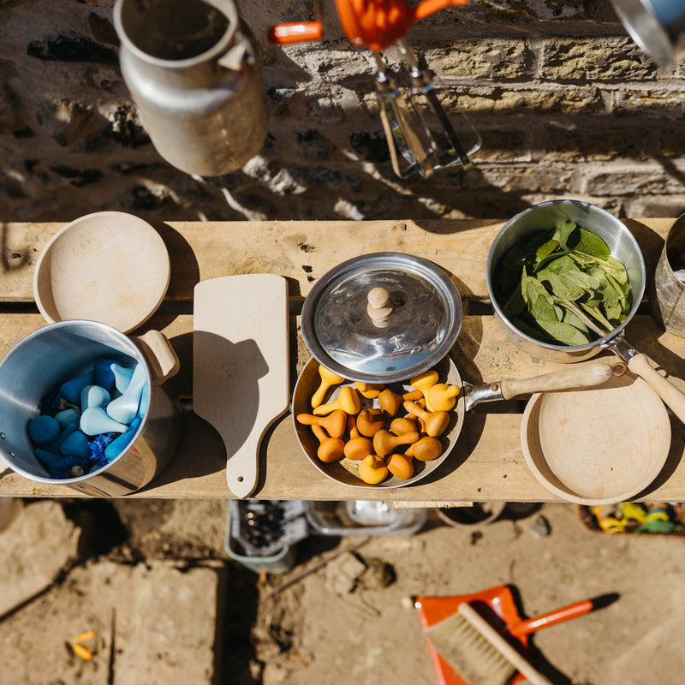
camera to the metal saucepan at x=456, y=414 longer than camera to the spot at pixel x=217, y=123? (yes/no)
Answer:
Yes
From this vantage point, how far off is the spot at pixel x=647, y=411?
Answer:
Around 61.4 centimetres
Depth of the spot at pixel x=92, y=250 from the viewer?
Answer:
Around 68.0 centimetres
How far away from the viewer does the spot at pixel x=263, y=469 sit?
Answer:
Around 63.3 centimetres
